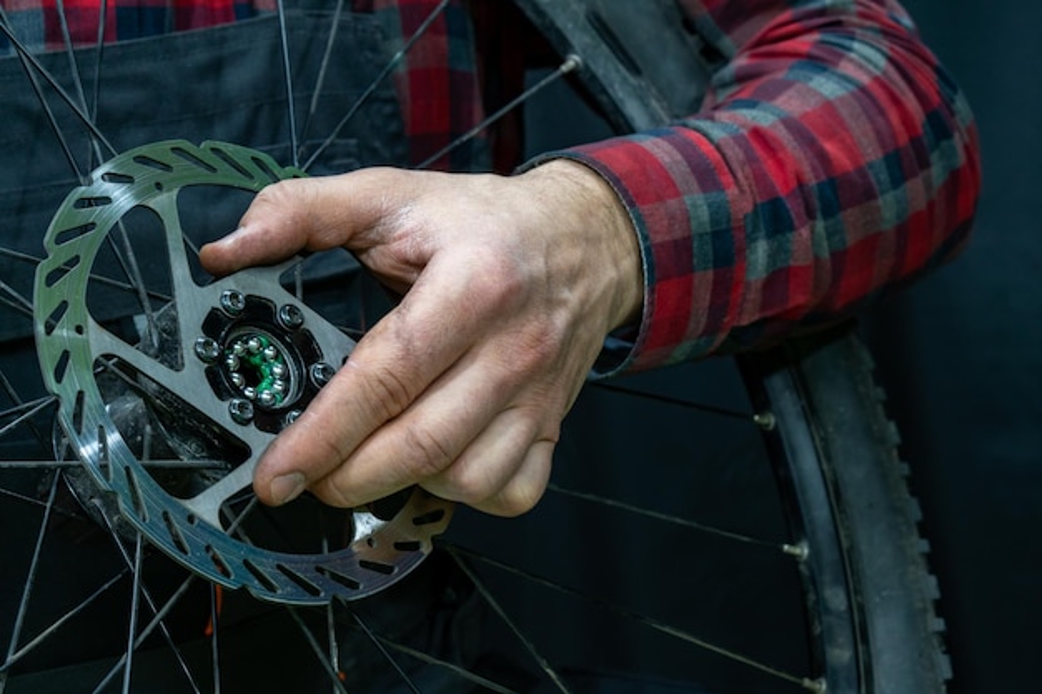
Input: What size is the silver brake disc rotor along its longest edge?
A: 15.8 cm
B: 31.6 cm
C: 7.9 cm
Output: A
